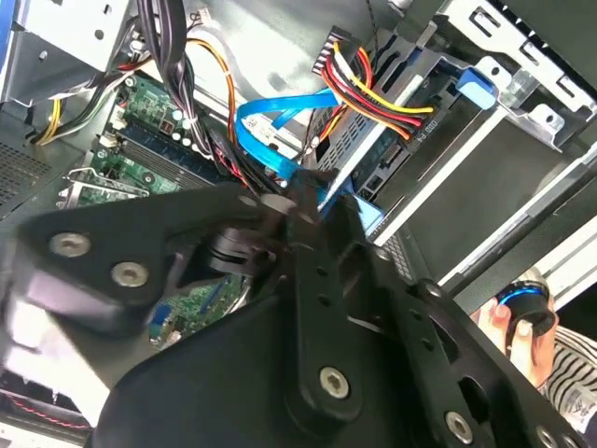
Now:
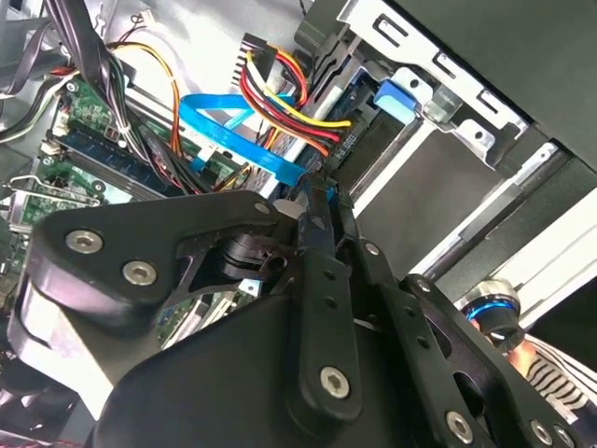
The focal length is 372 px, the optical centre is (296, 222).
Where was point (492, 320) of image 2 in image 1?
[523, 306]
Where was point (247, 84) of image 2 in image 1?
[332, 72]
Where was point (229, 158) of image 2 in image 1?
[276, 149]
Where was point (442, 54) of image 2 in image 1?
[529, 43]
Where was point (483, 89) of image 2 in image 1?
[563, 74]
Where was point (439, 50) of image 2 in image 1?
[526, 40]
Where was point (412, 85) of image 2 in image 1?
[493, 72]
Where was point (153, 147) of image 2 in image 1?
[215, 138]
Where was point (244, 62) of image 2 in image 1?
[330, 52]
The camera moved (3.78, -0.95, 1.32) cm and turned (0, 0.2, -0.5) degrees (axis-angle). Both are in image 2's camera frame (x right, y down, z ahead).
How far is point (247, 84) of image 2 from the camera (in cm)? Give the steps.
Match in image 1: (332, 72)
Lens distortion: small
Without the rotation = (332, 72) rotated by (0, -0.2, 0.5) degrees = (332, 72)
Parallax in x = 332 − 247 = 85 px
Pixels from centre = 332 − 296 = 36 px
Depth = (focal length × move right − pixels from centre × move ahead) ÷ parallax = (372 × 3.78 − 36 × 1.32) ÷ 85 = (1406.16 − 47.52) ÷ 85 = 1358.64 ÷ 85 = 16.0 cm
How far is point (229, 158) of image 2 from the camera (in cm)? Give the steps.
Match in image 1: (276, 149)
Lens distortion: small
Without the rotation = (276, 149) rotated by (0, -0.2, 0.5) degrees = (275, 149)
Parallax in x = 275 − 229 = 46 px
Pixels from centre = 275 − 296 = -21 px
Depth = (focal length × move right − pixels from centre × move ahead) ÷ parallax = (372 × 3.78 − (-21) × 1.32) ÷ 46 = (1406.16 − (-27.72)) ÷ 46 = 1433.88 ÷ 46 = 31.2 cm
